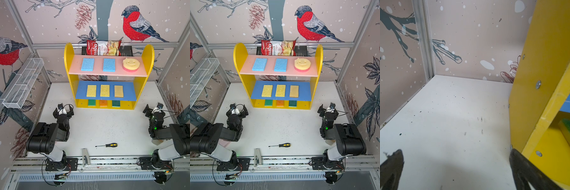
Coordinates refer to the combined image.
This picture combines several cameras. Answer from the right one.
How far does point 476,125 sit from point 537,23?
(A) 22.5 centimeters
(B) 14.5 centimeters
A
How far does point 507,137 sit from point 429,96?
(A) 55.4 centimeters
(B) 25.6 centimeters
B
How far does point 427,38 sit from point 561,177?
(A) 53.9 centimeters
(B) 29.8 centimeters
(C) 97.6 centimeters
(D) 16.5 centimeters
A
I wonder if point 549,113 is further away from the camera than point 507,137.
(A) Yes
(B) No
B
